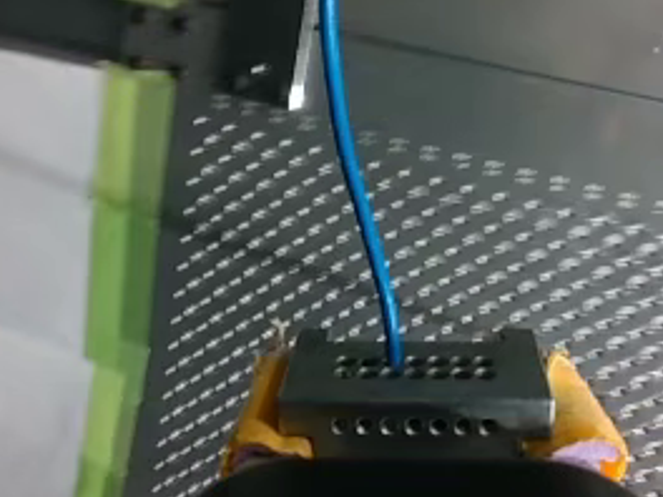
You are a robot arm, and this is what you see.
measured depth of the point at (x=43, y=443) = 62.1cm
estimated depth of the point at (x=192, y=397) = 55.7cm
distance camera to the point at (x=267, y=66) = 47.1cm
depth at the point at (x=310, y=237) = 49.4cm
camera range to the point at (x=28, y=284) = 58.3cm
